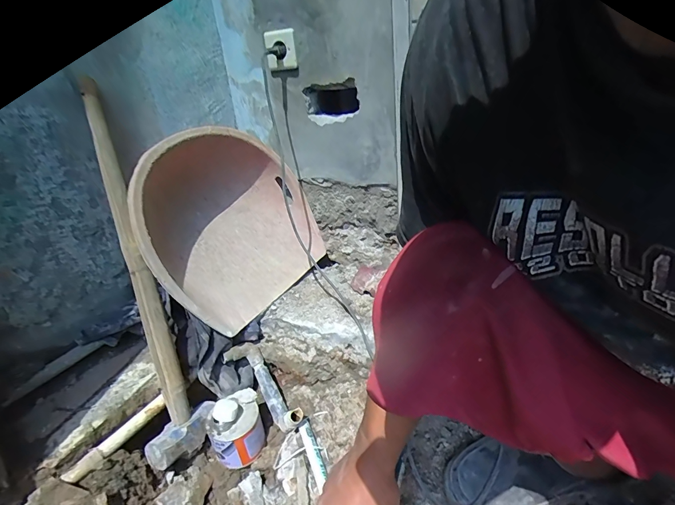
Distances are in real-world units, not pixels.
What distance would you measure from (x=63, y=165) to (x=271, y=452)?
0.738m

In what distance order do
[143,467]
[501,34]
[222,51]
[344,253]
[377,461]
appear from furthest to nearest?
[344,253] > [222,51] > [143,467] > [377,461] > [501,34]

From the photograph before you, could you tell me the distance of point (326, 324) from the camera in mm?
798

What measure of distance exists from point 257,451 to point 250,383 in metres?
0.144

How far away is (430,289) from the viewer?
245mm

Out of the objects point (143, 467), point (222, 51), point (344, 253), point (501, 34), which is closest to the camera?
point (501, 34)

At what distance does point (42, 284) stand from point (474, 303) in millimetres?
869

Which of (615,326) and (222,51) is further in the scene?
(222,51)

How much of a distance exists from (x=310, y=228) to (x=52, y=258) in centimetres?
57.9

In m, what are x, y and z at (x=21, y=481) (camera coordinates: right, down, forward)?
(-0.521, 0.377, 0.598)

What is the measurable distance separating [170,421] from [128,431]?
0.241 ft

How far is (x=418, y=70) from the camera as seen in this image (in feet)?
0.856

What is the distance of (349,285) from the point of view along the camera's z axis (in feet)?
3.086

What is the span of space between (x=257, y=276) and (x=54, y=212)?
44.1 centimetres

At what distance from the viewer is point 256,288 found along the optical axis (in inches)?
35.12

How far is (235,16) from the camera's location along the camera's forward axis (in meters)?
0.726

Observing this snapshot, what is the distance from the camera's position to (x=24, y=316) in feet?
2.399

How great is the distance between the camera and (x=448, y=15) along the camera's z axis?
22.9 cm

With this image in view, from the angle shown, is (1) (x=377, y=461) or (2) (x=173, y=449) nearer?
(1) (x=377, y=461)

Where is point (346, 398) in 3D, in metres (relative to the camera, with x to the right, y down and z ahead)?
(0.019, 0.291, 0.722)

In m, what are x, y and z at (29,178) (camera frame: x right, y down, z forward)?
(-0.611, -0.147, 0.719)

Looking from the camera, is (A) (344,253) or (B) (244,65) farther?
(A) (344,253)

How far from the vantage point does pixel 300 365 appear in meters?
0.793
